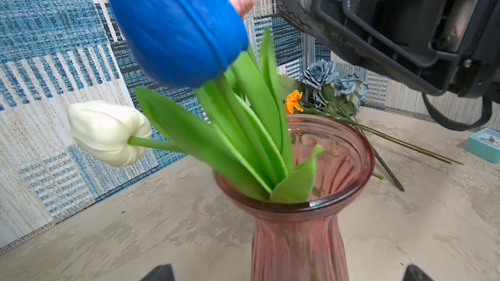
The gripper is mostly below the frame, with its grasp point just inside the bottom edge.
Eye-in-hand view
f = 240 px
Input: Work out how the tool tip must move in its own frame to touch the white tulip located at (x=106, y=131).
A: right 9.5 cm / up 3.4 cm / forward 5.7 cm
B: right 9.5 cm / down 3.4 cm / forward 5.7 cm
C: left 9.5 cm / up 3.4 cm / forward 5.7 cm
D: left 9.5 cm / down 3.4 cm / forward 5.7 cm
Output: C
